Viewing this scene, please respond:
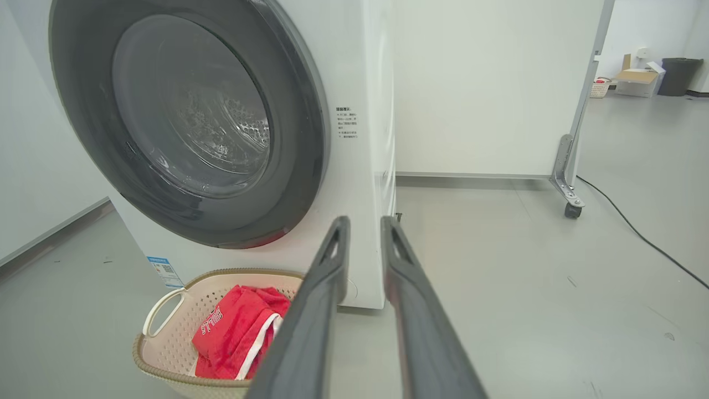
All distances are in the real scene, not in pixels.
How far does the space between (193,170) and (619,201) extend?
130.5 centimetres

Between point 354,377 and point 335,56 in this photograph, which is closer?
point 335,56

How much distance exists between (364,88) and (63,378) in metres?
0.86

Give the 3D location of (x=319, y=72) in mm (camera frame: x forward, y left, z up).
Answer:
(366, 46, 202)

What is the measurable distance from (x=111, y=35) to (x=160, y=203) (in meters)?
0.27

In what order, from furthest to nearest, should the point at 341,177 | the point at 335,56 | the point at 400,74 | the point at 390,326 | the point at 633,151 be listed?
1. the point at 633,151
2. the point at 400,74
3. the point at 390,326
4. the point at 341,177
5. the point at 335,56

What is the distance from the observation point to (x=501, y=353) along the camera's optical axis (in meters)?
0.53

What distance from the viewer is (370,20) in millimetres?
348

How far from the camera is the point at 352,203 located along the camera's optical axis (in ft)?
1.55

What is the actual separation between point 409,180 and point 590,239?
0.69m

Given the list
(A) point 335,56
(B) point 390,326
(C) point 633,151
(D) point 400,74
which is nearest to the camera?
(A) point 335,56

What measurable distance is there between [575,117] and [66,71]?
1.27 metres

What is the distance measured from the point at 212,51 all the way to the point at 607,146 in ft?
5.82

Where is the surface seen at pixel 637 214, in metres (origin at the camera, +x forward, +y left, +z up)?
(0.836, -0.927, 0.020)

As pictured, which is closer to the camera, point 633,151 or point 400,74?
point 400,74

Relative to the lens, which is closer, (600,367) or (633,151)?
(600,367)

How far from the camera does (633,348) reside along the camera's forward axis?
49.8 cm

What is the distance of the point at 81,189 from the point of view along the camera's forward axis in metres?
1.01

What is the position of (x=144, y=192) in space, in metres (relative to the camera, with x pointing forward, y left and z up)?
(0.486, 0.381, 0.053)

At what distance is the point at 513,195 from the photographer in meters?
1.03

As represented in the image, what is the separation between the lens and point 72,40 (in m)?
0.35

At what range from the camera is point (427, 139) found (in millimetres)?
1002

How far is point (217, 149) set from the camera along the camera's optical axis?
493 millimetres
